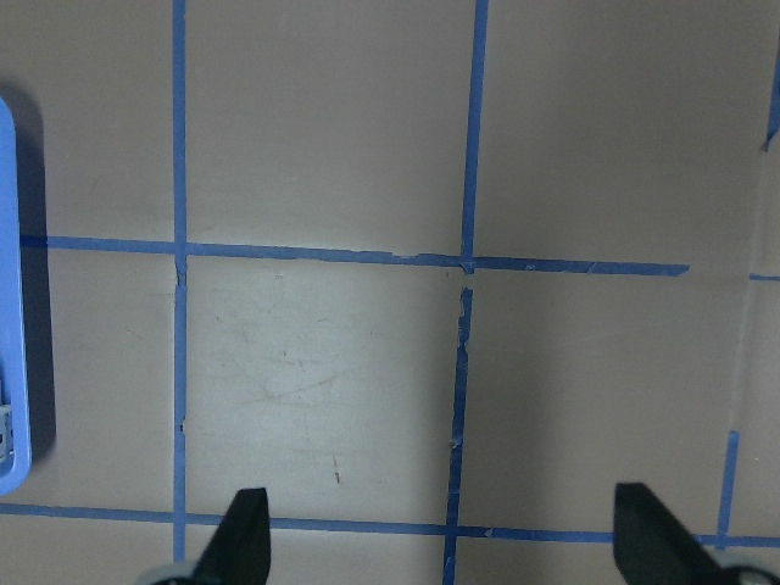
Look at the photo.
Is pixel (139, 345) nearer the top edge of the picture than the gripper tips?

Yes

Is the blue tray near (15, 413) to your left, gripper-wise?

Yes

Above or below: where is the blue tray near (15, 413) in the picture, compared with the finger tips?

Above

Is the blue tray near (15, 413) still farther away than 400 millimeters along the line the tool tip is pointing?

No

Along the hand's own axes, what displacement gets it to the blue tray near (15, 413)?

325 millimeters to the left / 74 millimeters down / 293 millimeters forward

